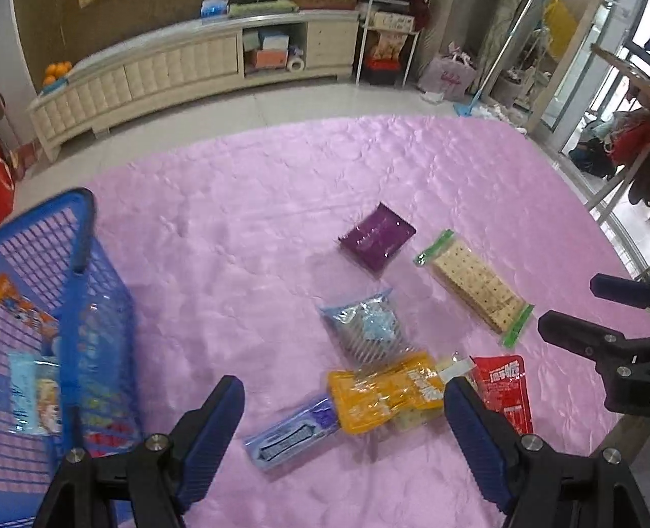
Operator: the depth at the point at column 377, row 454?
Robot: 21.3 cm
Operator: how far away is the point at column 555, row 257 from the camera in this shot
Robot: 34.7 cm
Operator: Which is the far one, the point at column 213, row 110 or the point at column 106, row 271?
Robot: the point at column 213, row 110
